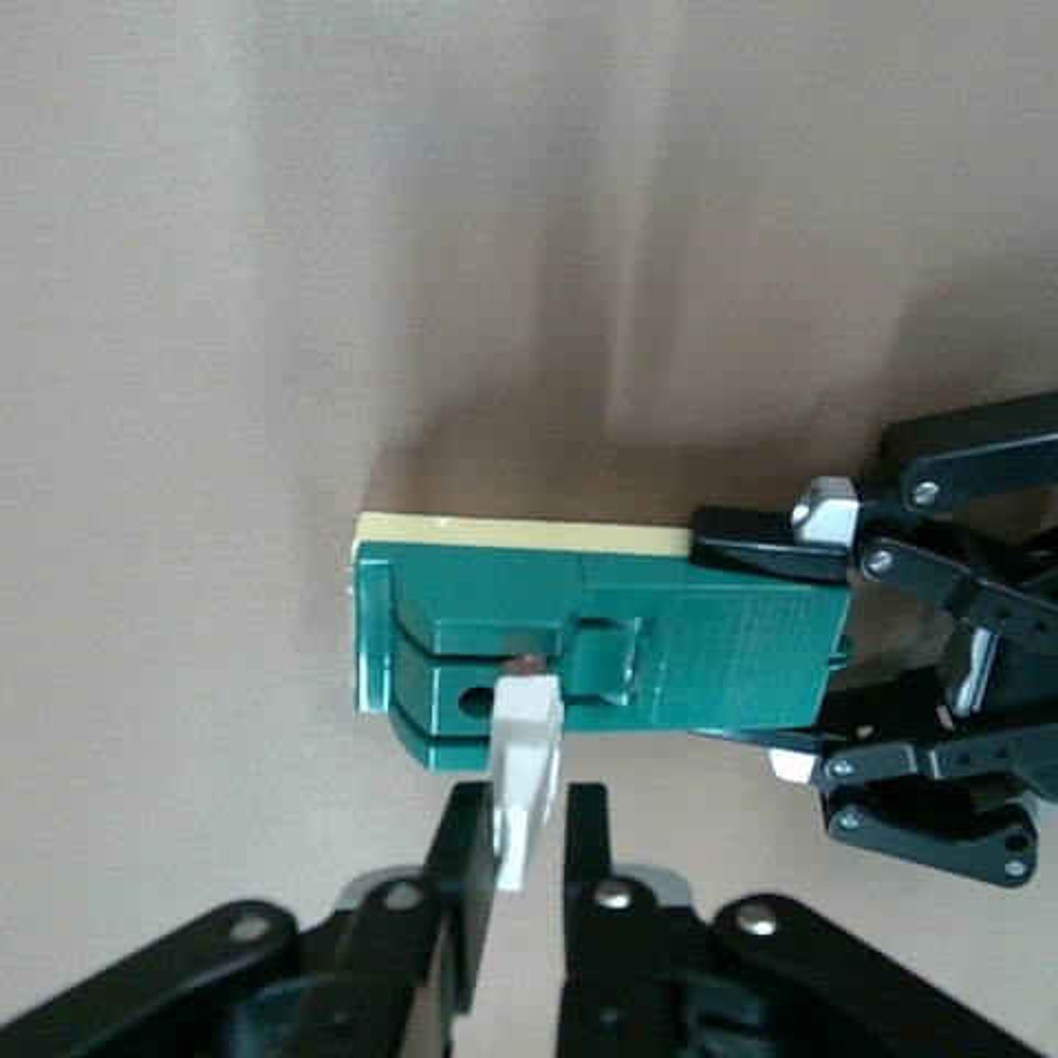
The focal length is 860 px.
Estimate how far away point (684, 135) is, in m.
0.180
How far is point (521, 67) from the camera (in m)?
0.170
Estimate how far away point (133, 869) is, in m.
0.254
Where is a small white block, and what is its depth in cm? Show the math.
Pixel: (525, 774)
Endpoints: (519, 890), (529, 674)
Size in the image = √((529 - 519)² + (890 - 674)²) = 216 px
True size ≈ 3.9 cm
Distance from the camera = focal length × true size / size in the image = 860 × 3.9 / 216 = 15.5 cm
